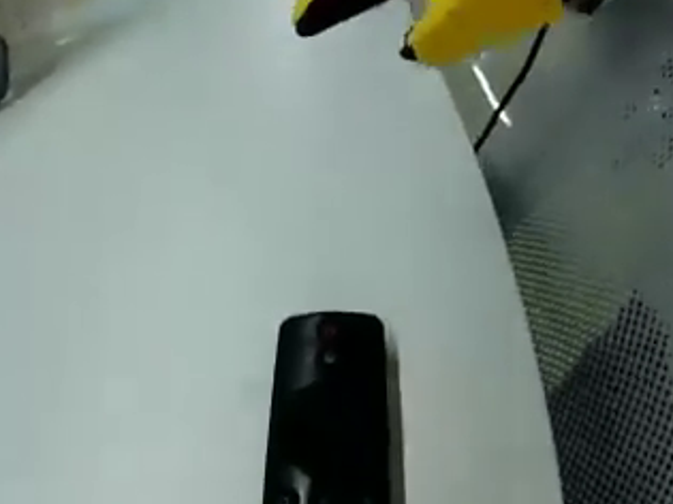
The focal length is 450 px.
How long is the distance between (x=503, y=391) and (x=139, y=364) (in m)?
0.139

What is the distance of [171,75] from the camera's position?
35.6cm

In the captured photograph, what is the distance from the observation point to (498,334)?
0.170 meters

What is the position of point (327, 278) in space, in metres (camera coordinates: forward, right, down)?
(0.188, -0.004, 0.011)

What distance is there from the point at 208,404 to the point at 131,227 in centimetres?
11.3

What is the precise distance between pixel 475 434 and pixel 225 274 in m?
0.120

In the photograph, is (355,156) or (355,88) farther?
(355,88)

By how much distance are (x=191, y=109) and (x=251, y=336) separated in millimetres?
205

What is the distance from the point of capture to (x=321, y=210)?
8.64 inches

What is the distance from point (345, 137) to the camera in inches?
10.52

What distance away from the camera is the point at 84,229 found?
0.218m

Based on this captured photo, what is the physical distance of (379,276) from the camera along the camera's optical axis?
0.190 m

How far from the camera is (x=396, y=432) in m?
0.141

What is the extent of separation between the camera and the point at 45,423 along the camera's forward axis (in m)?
0.140

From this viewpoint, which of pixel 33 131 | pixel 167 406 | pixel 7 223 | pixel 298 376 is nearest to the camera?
pixel 298 376

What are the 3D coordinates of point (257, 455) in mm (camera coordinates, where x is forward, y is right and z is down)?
(135, -26, 66)

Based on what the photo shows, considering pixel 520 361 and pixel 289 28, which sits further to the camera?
pixel 289 28

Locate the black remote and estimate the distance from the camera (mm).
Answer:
(325, 502), 99 mm
